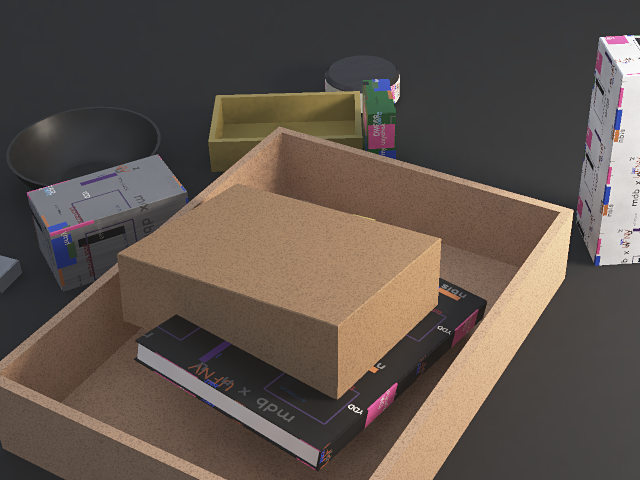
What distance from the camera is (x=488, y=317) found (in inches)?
32.23

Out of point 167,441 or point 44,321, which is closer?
point 167,441

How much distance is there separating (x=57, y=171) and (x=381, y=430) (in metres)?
0.496

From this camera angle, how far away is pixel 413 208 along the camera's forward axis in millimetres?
1010

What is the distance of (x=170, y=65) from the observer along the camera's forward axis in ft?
4.363

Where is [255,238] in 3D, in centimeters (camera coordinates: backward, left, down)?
(-85.0, 5.1, -0.1)

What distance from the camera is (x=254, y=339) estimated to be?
0.784 m

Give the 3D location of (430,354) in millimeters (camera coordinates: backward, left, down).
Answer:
(-826, -84, 87)

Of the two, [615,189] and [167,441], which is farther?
[615,189]

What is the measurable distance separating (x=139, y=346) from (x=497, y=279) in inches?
13.54

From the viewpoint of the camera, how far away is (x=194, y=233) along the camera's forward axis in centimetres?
85.8

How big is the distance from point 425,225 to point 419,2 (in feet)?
1.752

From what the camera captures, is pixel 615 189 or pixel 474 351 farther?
pixel 615 189

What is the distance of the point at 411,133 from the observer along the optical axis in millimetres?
1181

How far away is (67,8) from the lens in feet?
4.840

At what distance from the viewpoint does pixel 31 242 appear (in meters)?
1.044

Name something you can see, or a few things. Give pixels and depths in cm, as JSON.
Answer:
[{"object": "tray", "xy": [284, 113], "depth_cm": 119.7}, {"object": "bowl", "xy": [80, 144], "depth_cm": 115.9}]

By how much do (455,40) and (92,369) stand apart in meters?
0.689
